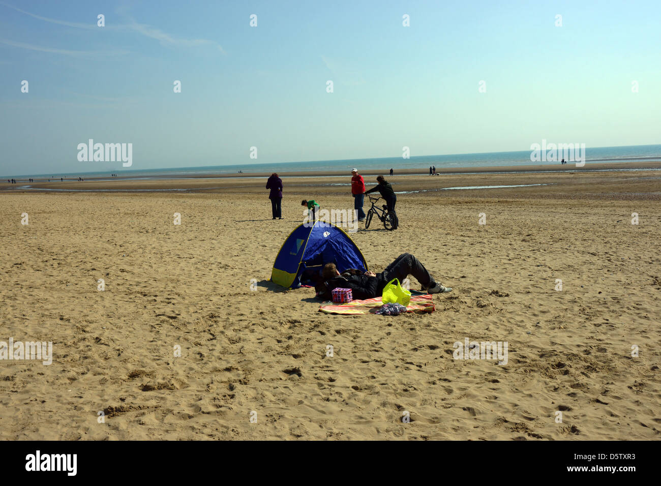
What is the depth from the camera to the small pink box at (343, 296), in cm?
735.5
